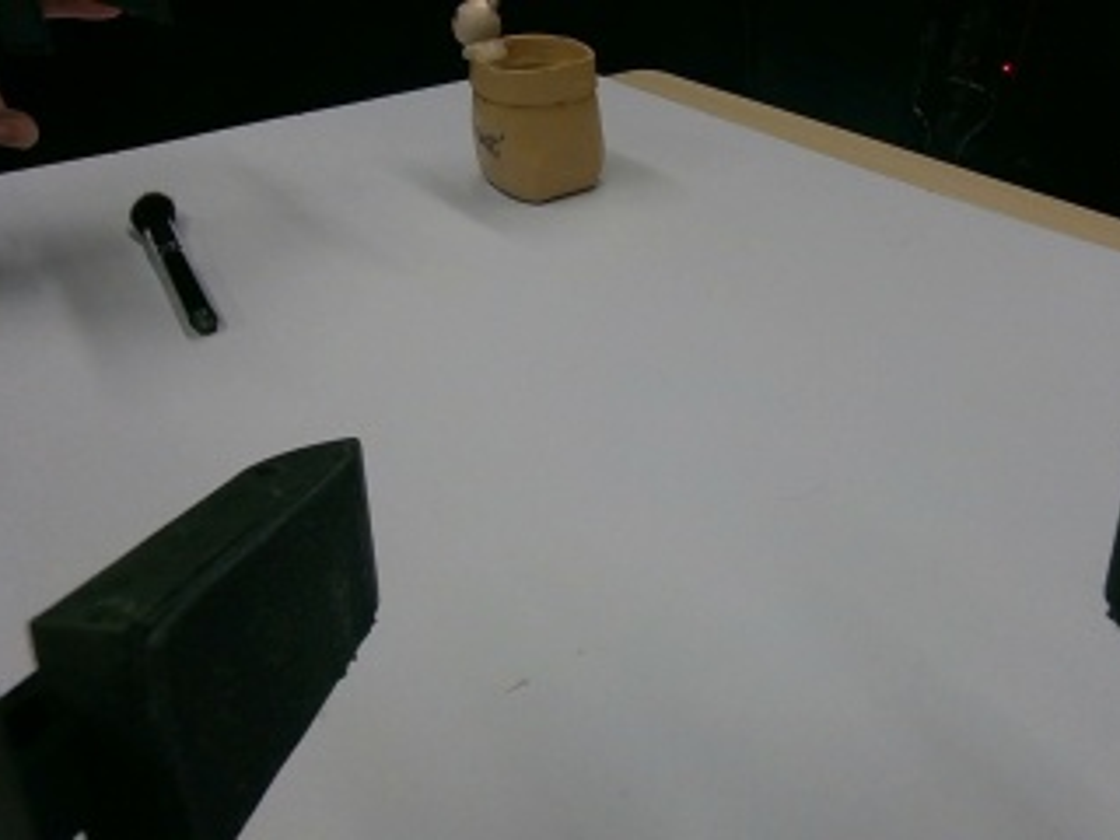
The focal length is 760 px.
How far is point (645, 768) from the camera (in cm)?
18.9
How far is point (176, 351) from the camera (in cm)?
33.5
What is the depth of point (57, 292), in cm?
37.5
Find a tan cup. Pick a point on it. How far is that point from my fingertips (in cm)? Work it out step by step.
Where the fingertips would meet: at (734, 463), depth ≈ 11.2 cm
Tan cup: at (537, 131), depth ≈ 42.7 cm
Forward = object depth - fingertip depth = 42.7 - 11.2 = 31.5 cm
Right of the fingertips ≈ -8.6 cm
Down from the fingertips ≈ -16.8 cm
Total distance = √(forward² + right² + down²) = √(31.5² + (-8.6)² + (-16.8)²) = 36.7 cm
